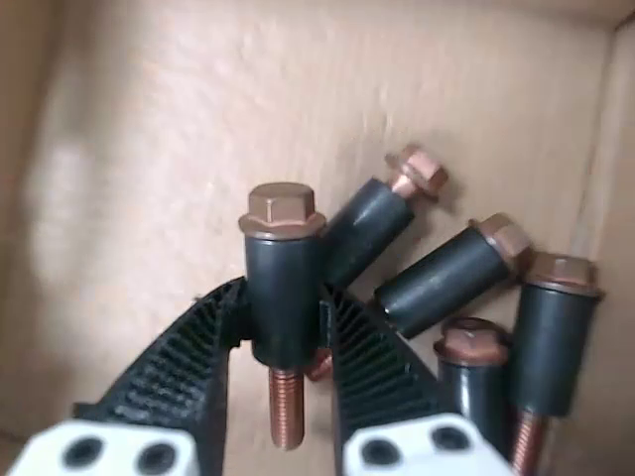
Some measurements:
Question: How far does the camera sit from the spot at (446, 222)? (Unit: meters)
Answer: Roughly 0.149 meters from the viewpoint.

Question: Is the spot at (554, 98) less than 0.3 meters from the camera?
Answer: yes

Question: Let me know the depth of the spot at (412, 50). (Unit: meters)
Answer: Approximately 0.149 meters.

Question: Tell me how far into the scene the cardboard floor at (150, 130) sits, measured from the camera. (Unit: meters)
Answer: I'd say 0.162 meters.

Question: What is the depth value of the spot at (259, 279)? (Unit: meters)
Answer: Close to 0.114 meters.

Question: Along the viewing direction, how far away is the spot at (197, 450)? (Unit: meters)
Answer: The camera is 0.077 meters from the spot at (197, 450).

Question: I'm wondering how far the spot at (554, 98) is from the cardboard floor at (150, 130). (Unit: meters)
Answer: My estimate is 0.136 meters.

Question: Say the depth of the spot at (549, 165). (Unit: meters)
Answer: The depth is 0.143 meters.

